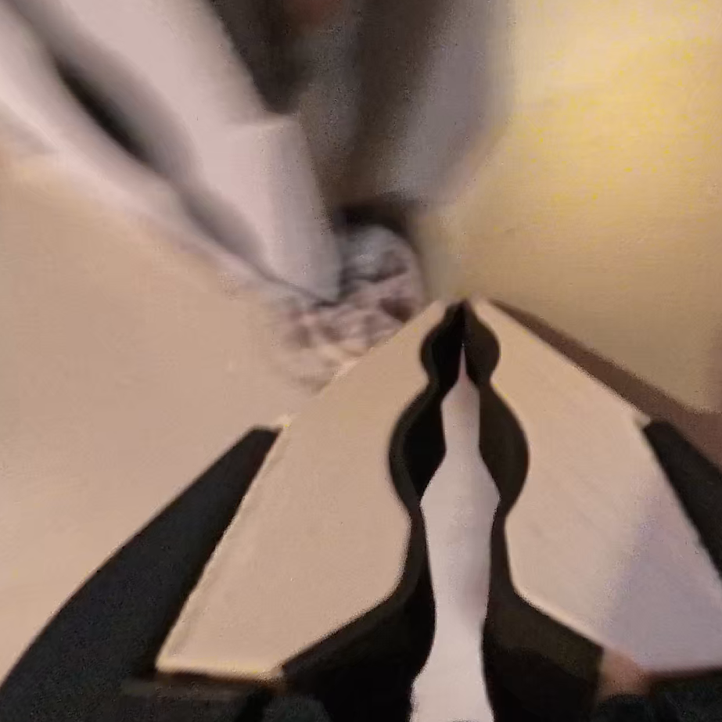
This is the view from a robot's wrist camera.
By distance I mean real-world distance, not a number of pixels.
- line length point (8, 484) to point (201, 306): 11.2 cm
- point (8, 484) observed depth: 25.0 cm
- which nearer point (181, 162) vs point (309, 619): point (309, 619)
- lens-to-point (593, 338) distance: 14.2 cm
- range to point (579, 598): 6.6 cm
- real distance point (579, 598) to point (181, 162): 9.9 cm
